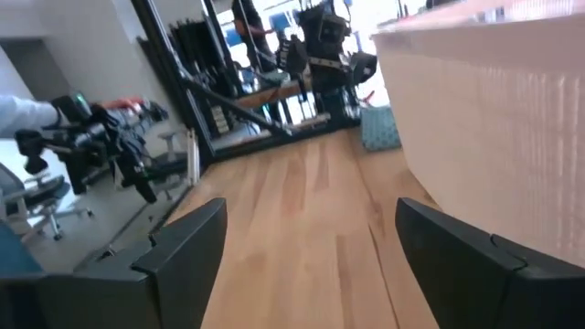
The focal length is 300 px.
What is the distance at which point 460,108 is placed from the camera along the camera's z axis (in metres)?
0.225

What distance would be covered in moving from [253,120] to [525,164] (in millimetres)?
696

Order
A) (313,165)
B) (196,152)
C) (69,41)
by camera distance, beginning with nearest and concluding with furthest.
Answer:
1. (313,165)
2. (196,152)
3. (69,41)

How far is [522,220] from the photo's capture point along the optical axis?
19.4 cm

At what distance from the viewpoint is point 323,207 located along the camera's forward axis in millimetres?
451

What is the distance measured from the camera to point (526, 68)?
5.67 inches

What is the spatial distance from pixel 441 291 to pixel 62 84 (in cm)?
454.4

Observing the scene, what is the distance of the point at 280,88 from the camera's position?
6.449 ft

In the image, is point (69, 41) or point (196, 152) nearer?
point (196, 152)

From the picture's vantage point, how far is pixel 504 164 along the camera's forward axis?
0.633 feet

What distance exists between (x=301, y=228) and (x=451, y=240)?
1.155 feet

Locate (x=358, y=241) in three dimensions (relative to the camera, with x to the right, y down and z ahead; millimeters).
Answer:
(82, 92, 359)

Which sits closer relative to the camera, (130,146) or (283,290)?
(283,290)

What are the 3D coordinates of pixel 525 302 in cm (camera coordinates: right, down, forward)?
(4.5, 2.6, 5.7)

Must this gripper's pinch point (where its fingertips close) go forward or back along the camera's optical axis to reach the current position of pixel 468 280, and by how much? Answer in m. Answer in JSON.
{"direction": "back", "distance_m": 0.038}

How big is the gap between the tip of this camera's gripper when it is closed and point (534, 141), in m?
0.132

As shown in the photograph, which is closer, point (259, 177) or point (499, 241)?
point (499, 241)

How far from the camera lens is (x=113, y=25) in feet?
11.497

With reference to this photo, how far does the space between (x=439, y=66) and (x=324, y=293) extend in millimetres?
235

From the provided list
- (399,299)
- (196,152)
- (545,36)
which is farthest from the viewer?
(196,152)

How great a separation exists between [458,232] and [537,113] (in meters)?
0.115

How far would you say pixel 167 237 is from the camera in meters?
0.074

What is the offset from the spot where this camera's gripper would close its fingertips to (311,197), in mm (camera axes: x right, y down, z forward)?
(23, 35, 382)

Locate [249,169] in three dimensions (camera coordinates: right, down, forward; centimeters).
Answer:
(-9.9, 1.0, 71.1)

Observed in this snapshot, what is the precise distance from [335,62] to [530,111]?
44.0 cm

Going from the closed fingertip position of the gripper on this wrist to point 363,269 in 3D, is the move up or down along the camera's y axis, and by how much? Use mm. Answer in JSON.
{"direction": "down", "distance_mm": 92}

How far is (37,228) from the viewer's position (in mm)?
2602
